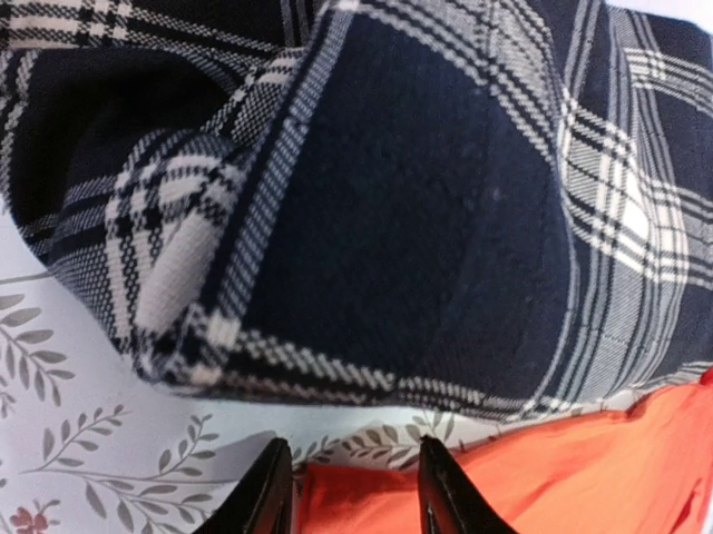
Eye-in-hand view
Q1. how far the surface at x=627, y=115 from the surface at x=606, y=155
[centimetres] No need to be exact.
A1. Roughly 2 centimetres

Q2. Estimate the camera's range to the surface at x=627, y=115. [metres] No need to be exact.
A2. Roughly 0.09 metres

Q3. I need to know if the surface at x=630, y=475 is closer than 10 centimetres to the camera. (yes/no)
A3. No

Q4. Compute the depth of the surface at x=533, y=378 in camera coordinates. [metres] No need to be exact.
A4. Roughly 0.07 metres

